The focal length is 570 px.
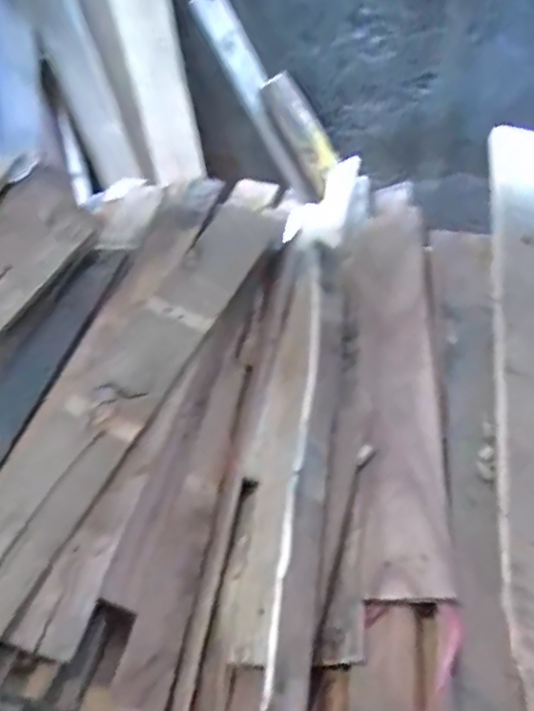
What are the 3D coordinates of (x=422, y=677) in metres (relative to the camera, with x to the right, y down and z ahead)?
(0.188, 0.387, 0.688)

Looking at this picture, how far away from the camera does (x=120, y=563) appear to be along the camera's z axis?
822 mm

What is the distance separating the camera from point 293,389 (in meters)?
0.999

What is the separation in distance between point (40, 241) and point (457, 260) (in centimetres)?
81.0

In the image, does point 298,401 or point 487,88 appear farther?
point 487,88

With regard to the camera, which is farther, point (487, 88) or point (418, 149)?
point (418, 149)

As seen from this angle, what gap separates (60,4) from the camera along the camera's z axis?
178.2cm

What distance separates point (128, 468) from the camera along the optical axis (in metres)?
0.887

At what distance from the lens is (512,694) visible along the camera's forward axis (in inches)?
25.79

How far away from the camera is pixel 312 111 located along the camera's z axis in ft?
6.354

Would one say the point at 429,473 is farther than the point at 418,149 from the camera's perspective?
No

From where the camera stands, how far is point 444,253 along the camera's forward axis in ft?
3.766

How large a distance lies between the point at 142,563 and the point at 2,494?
0.229 m

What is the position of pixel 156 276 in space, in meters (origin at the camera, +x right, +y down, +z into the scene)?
(-0.228, -0.163, 1.180)

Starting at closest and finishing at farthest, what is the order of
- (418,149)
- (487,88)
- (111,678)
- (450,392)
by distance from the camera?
1. (111,678)
2. (450,392)
3. (487,88)
4. (418,149)

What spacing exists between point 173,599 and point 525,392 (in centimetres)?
62.6

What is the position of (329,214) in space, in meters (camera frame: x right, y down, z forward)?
(0.157, -0.354, 1.438)

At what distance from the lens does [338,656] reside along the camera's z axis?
2.459ft

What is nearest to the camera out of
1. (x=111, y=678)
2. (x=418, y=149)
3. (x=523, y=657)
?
(x=523, y=657)

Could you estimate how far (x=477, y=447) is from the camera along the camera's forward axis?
86.2cm

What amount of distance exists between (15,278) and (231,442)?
20.19 inches

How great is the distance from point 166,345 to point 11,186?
1.807 feet

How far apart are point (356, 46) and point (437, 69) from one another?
0.267 meters
